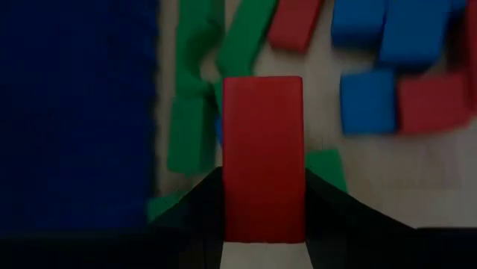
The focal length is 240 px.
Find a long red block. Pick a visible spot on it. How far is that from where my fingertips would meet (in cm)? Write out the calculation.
Where the fingertips would meet: pixel (262, 179), depth ≈ 11.0 cm
Long red block: pixel (434, 111), depth ≈ 13.0 cm
Forward = object depth - fingertip depth = 13.0 - 11.0 = 2.0 cm
Right of the fingertips ≈ 9.6 cm
Down from the fingertips ≈ -3.3 cm
Distance = √(forward² + right² + down²) = √(2.0² + 9.6² + (-3.3)²) = 10.3 cm
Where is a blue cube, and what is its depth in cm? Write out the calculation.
Location: (367, 88)
Opposite edges: (366, 72), (369, 133)
Size in the image = √((369 - 366)² + (133 - 72)²) = 61 px
Real size ≈ 3.8 cm
Depth = focal length · real size / size in the image = 240 · 3.8 / 61 = 15.0 cm
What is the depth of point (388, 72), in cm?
14.6
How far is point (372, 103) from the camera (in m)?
0.147
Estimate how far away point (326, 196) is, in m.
0.077
